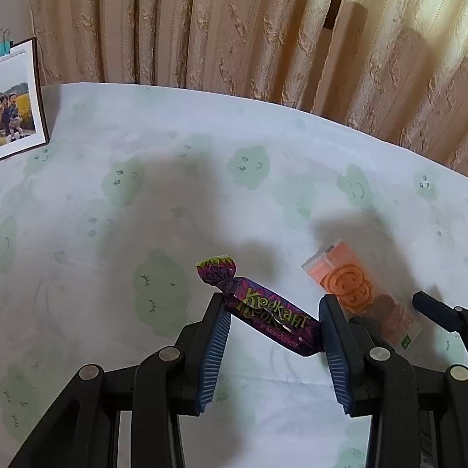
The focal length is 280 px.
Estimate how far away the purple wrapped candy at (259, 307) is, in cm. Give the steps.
Physical size ~ 1.7 cm
Edges: (248, 324), (272, 291)
Size in the image = sqrt((272 - 248)**2 + (324 - 291)**2) = 41 px
Distance = focal length * physical size / size in the image = 280 * 1.7 / 41 = 11.6 cm
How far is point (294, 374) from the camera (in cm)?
18.4
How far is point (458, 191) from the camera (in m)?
0.36
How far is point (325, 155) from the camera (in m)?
0.33
